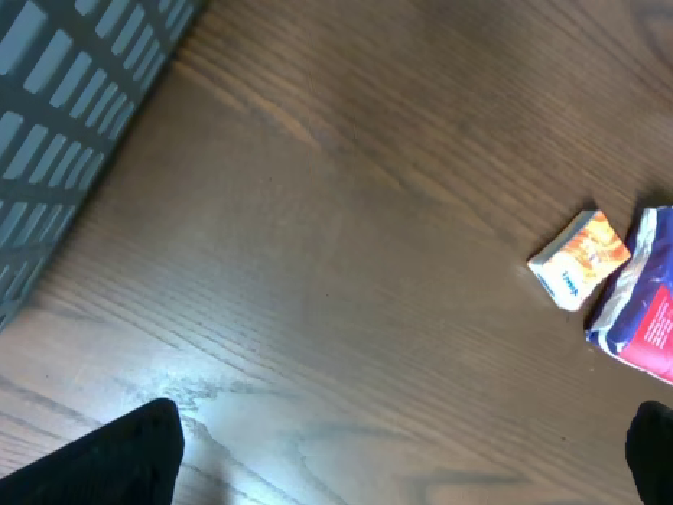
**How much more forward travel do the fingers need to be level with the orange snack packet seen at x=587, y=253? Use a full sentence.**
The fingertips would draw level with the orange snack packet seen at x=587, y=253 after a forward move of 277 mm.

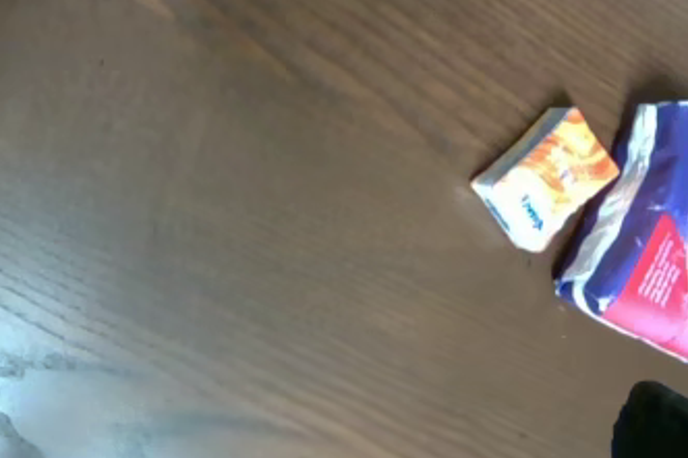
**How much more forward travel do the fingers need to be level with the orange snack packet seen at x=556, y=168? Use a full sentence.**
The fingertips would draw level with the orange snack packet seen at x=556, y=168 after a forward move of 277 mm.

